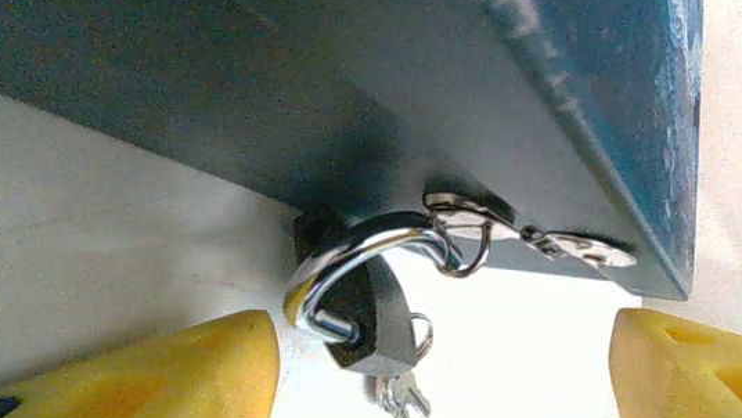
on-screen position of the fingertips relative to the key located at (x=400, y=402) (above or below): above
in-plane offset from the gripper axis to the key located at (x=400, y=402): left 11 mm, down 62 mm
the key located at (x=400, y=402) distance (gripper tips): 71 mm
